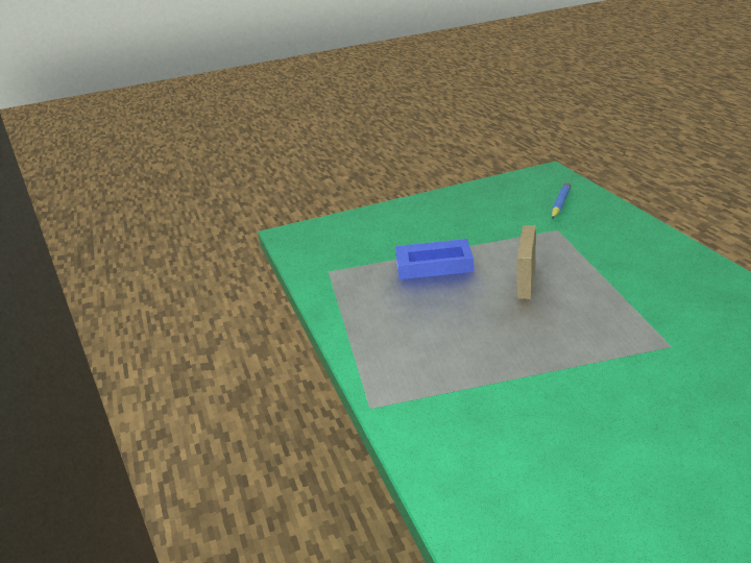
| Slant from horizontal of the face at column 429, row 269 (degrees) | 90 |
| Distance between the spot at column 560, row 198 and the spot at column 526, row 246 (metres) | 0.260 |
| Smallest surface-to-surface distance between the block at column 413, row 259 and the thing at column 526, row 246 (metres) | 0.064 |
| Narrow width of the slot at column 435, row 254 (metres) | 0.029 |
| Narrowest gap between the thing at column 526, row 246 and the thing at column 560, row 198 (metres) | 0.134 |
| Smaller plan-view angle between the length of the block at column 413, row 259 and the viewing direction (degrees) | 89 |
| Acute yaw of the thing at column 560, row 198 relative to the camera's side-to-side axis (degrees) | 68 |
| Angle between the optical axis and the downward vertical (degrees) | 60 |
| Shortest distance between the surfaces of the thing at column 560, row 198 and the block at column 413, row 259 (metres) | 0.151 |
